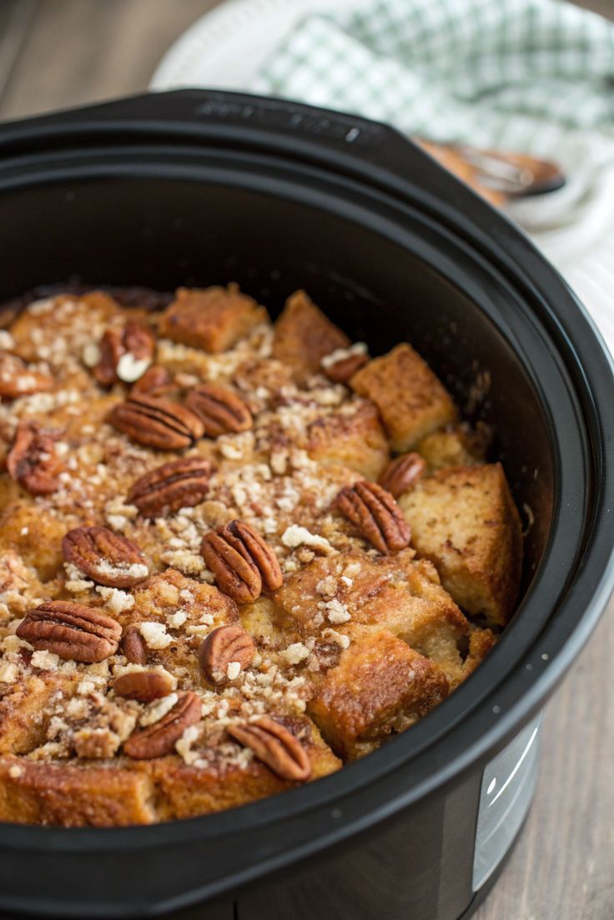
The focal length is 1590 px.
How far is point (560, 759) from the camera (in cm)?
58.9
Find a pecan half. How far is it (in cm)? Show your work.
Pixel: (71, 631)
Edges: (21, 622), (118, 640)
Size in the image = √((118 - 21)² + (640 - 622)²) = 99 px
True size ≈ 3.0 cm
Depth = focal length × true size / size in the image = 1590 × 3.0 / 99 = 48.2 cm
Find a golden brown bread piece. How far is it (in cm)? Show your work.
Pixel: (377, 604)
Edges: (285, 582), (470, 627)
Size in the image = √((470 - 285)² + (627 - 582)²) = 190 px
True size ≈ 5.9 cm
Depth = focal length × true size / size in the image = 1590 × 5.9 / 190 = 49.4 cm
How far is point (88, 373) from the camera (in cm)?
58.5
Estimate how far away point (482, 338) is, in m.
0.544
